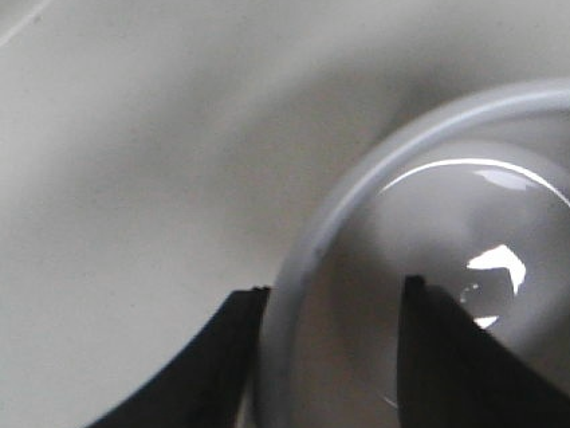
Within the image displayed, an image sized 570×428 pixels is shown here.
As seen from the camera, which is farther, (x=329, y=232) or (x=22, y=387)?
(x=22, y=387)

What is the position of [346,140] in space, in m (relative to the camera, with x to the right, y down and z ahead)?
(0.017, -0.021, 0.181)

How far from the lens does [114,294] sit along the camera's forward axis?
188 millimetres

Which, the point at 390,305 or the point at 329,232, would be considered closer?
the point at 329,232

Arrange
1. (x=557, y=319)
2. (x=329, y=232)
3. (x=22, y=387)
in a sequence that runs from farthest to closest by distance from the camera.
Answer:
(x=22, y=387), (x=557, y=319), (x=329, y=232)

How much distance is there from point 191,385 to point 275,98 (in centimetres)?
11.0

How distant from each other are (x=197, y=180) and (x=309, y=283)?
84mm

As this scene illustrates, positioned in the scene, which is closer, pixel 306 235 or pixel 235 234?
pixel 306 235

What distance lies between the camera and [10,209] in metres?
0.189

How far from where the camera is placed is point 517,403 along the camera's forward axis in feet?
0.260

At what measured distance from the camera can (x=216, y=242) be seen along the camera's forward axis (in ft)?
0.609

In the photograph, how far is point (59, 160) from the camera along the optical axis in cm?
18.7

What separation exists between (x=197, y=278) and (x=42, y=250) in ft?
0.142

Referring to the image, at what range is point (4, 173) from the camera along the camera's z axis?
18.8 cm

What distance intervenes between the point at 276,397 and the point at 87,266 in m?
0.098

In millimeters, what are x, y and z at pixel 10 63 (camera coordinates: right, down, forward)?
(-75, -41, 185)

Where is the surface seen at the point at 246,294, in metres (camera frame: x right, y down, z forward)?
(-0.007, 0.014, 0.116)

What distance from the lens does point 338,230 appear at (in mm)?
110

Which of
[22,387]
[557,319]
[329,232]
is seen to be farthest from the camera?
[22,387]

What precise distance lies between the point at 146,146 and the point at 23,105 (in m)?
0.035

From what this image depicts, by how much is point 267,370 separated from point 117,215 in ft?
0.308

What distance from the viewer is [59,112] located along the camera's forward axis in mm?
186

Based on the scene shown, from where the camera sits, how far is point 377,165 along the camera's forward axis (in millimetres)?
109
